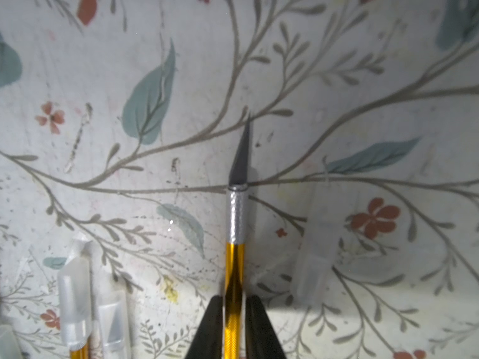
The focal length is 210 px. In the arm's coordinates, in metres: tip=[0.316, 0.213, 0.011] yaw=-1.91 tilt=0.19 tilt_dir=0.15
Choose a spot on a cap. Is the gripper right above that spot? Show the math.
Cap: pixel (0, 349)
Where the gripper would land: (238, 308)
Gap right in the image ≈ -0.131 m
Gap up in the image ≈ -0.039 m
Image right, in the arm's axes = (cos(yaw), sin(yaw)) = (cos(-1.91), sin(-1.91)) = (-0.333, -0.943)
Image up, in the arm's axes = (-sin(yaw), cos(yaw)) = (0.943, -0.333)
Move = gap right · image right + gap up · image up = -0.131 · (-0.333, -0.943) + (-0.039) · (0.943, -0.333) = (0.007, 0.137) m
Target = tip + move = (0.316, 0.213) + (0.007, 0.137) = (0.323, 0.350) m
Distance to move = √(0.007² + 0.137²) = 0.137 m
Lined up (within 0.02 m)? 0.137 ≥ 0.02, so no
